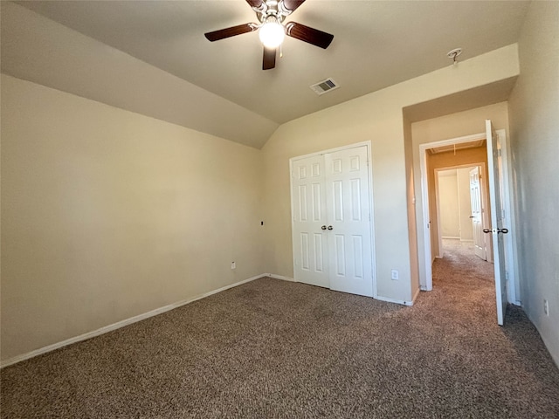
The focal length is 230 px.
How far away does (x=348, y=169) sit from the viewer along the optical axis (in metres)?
3.37

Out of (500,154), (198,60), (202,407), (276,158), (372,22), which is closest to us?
(202,407)

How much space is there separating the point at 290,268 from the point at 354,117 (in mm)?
2727

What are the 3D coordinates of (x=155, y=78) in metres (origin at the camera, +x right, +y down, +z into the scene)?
(-1.41, -1.50, 2.57)

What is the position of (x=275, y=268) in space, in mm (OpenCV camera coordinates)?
(-76, 1144, 4375)

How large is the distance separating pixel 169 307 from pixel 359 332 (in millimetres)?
2461

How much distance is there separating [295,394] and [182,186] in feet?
9.40

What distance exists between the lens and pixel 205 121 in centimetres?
343

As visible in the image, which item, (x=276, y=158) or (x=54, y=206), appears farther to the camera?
(x=276, y=158)

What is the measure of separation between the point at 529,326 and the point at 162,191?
4454 millimetres

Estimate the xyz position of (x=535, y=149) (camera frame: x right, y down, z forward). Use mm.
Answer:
(2228, -520, 1960)

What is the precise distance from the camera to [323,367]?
1807 mm

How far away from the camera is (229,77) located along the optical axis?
268 centimetres

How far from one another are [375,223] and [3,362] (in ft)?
13.5

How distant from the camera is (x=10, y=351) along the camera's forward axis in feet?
6.66

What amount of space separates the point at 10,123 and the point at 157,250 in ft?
6.05

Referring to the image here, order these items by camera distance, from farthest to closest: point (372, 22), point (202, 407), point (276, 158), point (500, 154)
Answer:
point (276, 158) > point (500, 154) > point (372, 22) > point (202, 407)

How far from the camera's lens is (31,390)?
1.71 meters

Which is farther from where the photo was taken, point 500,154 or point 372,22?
point 500,154

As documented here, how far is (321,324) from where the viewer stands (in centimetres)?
250

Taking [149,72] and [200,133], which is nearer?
[149,72]

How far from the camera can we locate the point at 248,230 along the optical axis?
4289 millimetres

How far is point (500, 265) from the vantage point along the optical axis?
7.62 feet
